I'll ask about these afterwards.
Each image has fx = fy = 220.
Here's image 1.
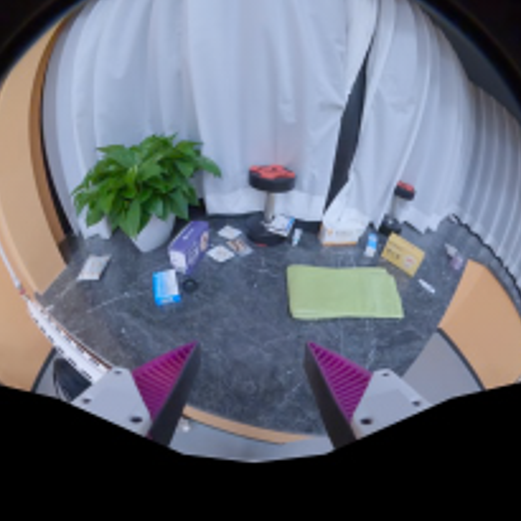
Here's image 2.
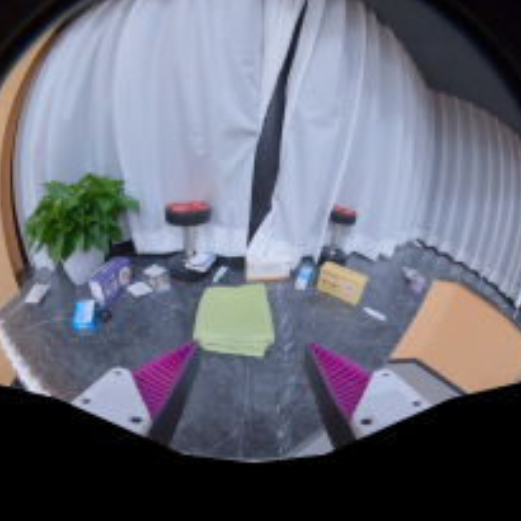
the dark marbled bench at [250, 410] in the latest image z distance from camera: 0.38 m
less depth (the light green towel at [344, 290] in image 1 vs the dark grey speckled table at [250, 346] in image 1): The dark grey speckled table
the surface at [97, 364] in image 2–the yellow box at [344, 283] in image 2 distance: 0.80 m
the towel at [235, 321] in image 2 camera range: 0.56 m
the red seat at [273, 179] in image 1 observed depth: 0.66 m
